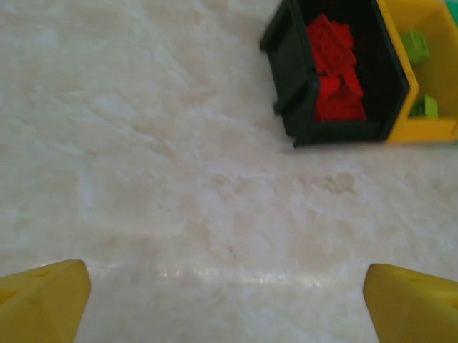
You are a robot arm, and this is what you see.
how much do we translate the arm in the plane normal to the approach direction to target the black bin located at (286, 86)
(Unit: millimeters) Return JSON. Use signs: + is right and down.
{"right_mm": 66, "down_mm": -23}
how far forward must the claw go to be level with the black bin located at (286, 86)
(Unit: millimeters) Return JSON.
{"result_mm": 252}
